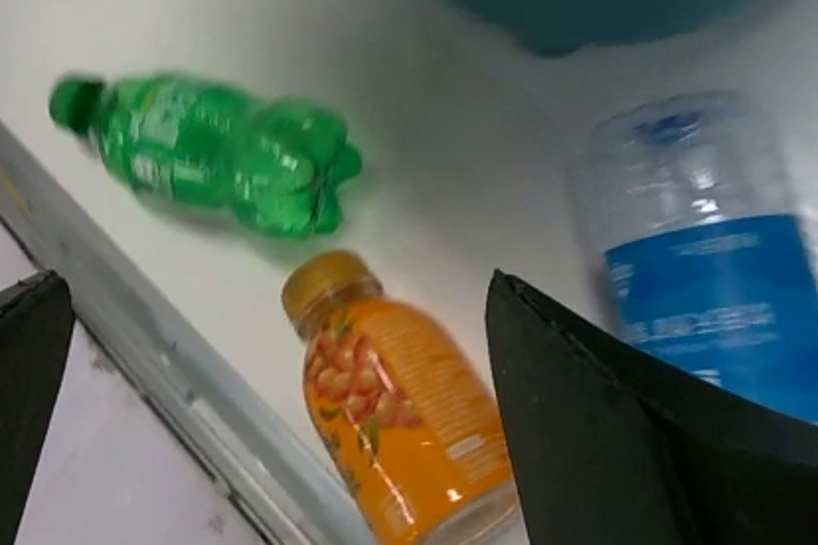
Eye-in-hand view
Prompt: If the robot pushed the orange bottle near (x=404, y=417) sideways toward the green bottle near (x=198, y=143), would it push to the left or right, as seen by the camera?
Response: left

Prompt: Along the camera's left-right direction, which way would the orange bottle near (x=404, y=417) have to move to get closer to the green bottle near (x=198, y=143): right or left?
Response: left

